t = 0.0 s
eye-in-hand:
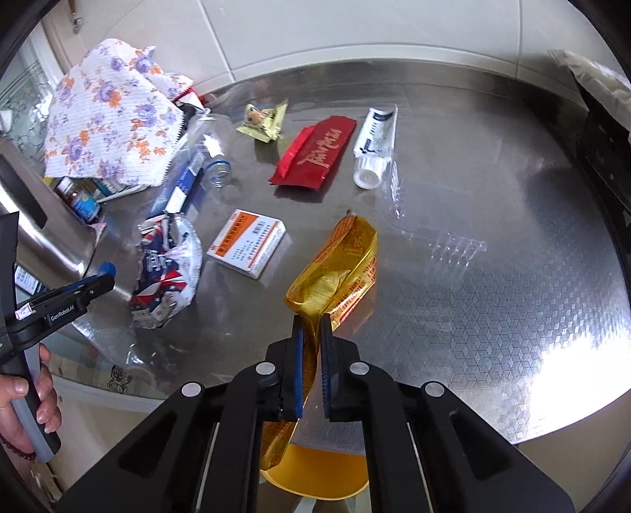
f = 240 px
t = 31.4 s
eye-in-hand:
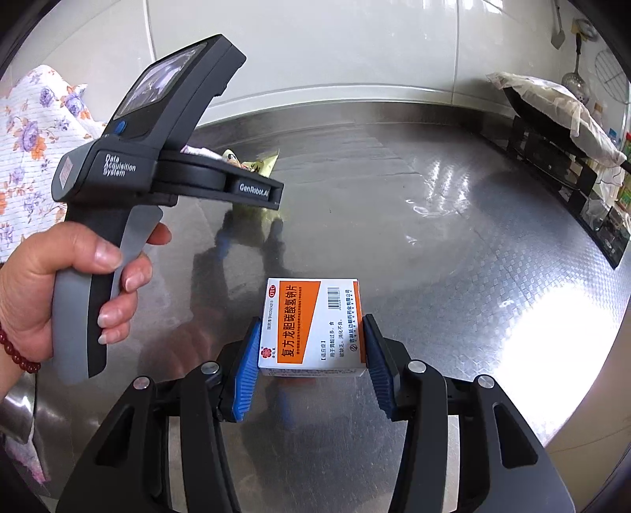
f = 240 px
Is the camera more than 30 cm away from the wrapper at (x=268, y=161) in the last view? no
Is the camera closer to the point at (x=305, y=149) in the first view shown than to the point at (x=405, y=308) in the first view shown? no
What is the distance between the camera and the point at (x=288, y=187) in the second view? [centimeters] Measured from the camera, the point at (x=288, y=187) in the second view is 26 cm away.
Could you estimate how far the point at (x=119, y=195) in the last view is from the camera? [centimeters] Relative to the camera, the point at (x=119, y=195) in the last view sits at a depth of 7 cm.
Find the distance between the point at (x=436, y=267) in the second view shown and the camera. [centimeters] The scene depth at the point at (x=436, y=267) in the second view shown is 17 cm.
